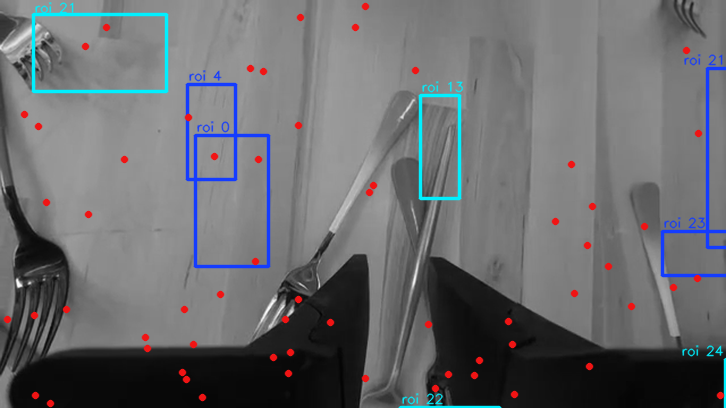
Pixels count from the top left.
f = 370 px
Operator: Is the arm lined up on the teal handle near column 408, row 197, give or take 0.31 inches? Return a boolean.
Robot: False
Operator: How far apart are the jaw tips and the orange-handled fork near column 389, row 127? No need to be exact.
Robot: 5 inches
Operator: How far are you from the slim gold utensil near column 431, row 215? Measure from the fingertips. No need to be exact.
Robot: 4 inches
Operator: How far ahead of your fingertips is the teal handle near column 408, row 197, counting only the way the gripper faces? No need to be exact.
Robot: 4 inches
